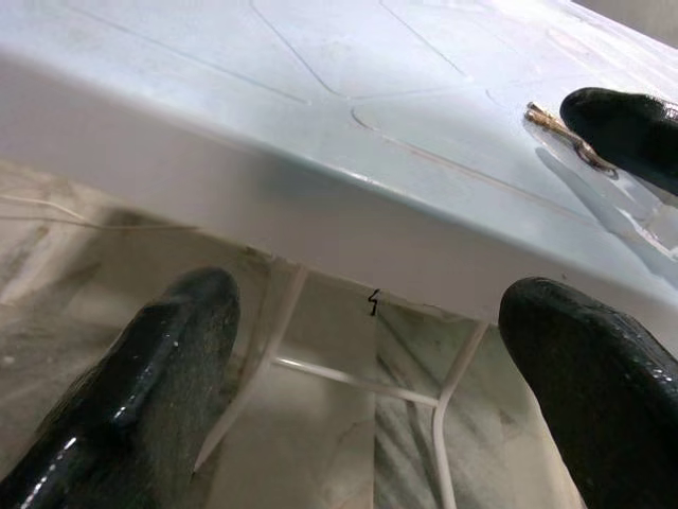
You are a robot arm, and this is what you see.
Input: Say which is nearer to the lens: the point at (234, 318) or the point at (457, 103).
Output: The point at (234, 318)
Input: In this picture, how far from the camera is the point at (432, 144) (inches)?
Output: About 7in
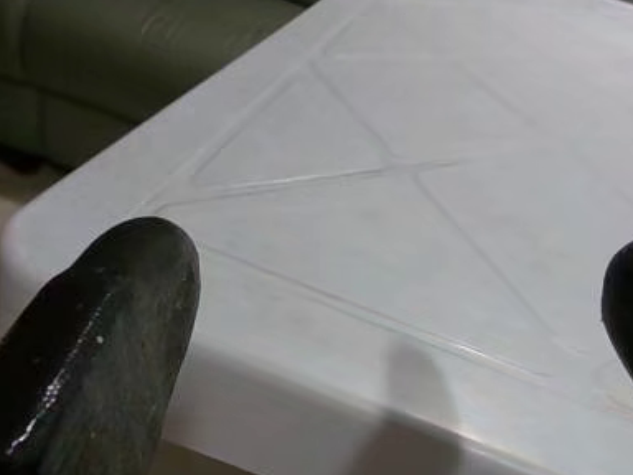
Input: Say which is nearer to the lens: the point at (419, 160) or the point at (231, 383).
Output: The point at (231, 383)
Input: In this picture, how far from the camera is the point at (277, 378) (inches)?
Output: About 7in
